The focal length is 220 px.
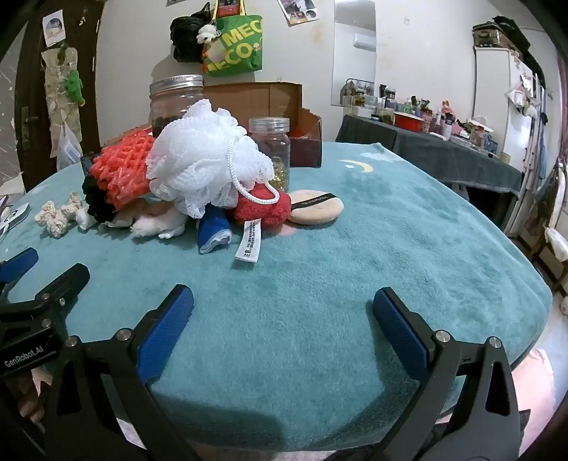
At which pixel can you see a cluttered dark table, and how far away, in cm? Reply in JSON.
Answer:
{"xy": [444, 153], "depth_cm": 71.7}

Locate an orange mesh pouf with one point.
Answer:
(121, 170)

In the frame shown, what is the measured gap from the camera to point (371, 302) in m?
0.11

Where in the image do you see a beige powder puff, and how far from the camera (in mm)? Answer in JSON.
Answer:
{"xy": [316, 211], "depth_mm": 172}

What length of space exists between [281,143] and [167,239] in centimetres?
13.4

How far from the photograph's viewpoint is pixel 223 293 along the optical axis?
0.12 m

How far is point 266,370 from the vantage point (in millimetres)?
78

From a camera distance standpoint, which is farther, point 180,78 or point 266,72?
point 266,72

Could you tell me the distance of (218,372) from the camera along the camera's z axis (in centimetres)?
7.5

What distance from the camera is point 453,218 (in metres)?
0.19

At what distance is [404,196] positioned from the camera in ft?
0.77

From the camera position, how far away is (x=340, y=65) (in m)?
1.07

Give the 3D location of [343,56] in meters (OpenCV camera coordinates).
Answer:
(0.386, -1.071, 1.031)

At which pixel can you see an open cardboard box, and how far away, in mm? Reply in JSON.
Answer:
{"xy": [270, 103], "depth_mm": 471}

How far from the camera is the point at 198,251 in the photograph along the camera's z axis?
14.4cm

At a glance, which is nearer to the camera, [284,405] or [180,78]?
[284,405]

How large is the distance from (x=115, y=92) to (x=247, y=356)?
1840mm

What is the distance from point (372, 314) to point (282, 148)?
0.541 feet

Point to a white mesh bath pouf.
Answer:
[199,160]

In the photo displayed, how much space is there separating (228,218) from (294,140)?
0.16 metres

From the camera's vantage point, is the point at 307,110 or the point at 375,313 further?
the point at 307,110

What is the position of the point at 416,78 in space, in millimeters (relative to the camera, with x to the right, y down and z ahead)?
(951, -1049, 1069)
